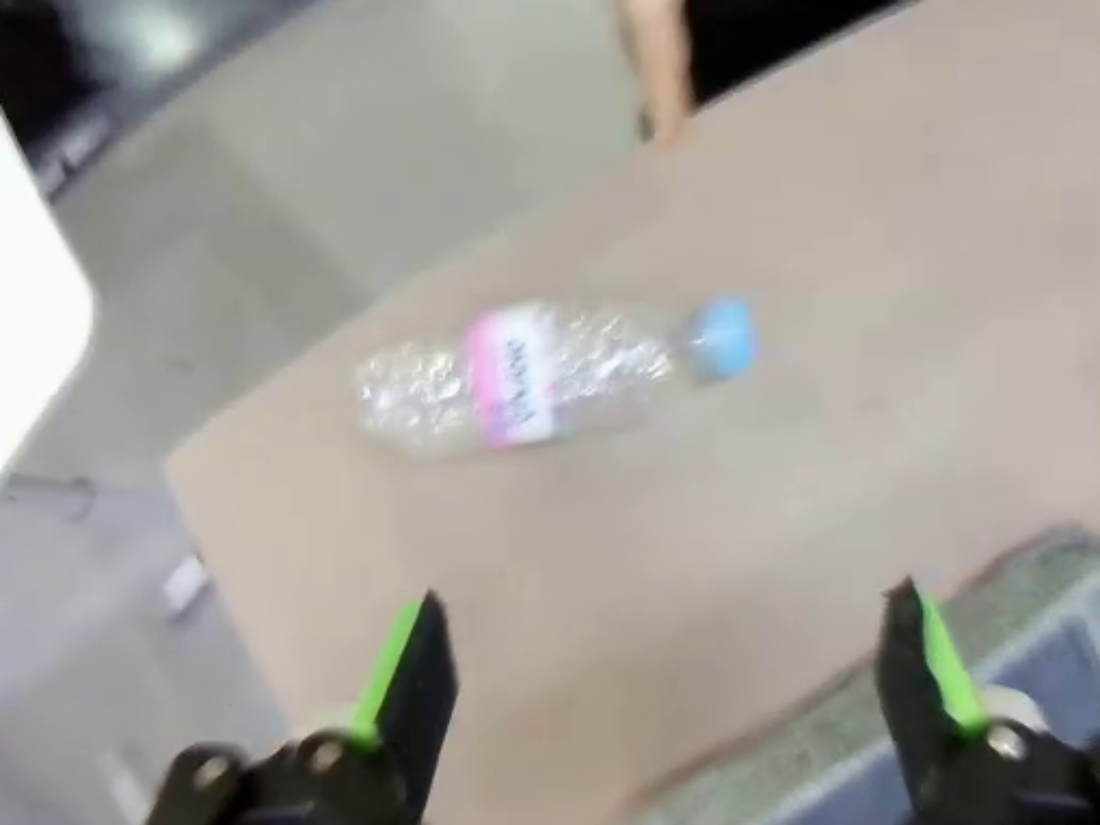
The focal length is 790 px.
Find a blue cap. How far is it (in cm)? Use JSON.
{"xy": [725, 342], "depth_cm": 32.3}
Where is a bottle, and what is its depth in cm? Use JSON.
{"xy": [541, 372], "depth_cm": 31.7}
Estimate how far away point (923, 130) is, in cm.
37.9
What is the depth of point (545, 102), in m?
1.38
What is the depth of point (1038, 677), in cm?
32.3
